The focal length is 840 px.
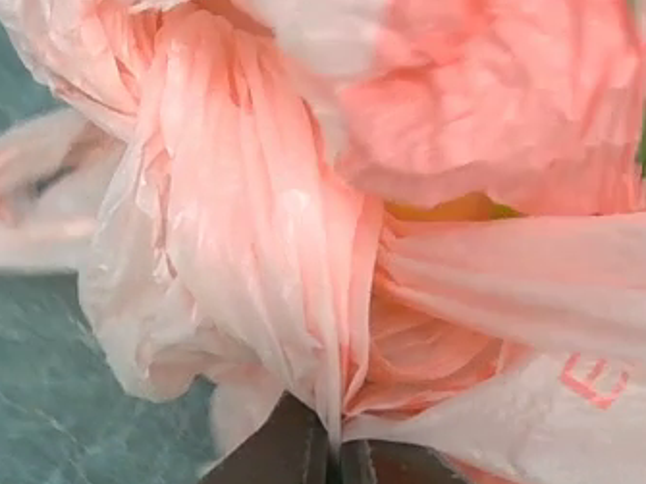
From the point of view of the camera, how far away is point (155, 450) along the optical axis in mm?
263

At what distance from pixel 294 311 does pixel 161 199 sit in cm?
2.9

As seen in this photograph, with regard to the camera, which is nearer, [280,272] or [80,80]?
[280,272]

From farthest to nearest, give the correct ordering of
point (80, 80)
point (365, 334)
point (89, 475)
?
1. point (89, 475)
2. point (80, 80)
3. point (365, 334)

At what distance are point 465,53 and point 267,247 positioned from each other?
36 mm

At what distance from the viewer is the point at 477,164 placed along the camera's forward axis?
0.105m

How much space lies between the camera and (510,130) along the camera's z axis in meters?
0.103

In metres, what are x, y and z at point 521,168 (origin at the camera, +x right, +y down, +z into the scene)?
(0.025, -0.009, 0.105)

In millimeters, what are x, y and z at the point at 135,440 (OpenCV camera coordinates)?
(-59, 63, 261)

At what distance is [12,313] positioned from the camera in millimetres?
257

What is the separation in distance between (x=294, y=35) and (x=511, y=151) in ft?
0.111

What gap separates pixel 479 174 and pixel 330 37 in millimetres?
27

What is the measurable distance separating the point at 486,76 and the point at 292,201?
0.030 meters

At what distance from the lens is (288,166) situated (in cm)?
11.5

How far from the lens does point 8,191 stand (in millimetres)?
257

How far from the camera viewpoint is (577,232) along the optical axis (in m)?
0.106

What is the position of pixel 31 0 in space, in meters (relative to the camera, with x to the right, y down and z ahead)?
(-0.045, -0.037, 0.132)

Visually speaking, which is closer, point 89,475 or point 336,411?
point 336,411

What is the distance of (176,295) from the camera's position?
12.4 centimetres

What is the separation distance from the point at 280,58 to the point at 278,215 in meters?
0.025

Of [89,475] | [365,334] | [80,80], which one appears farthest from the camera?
[89,475]

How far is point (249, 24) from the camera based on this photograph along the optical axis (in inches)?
5.03

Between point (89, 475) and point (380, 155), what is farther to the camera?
point (89, 475)
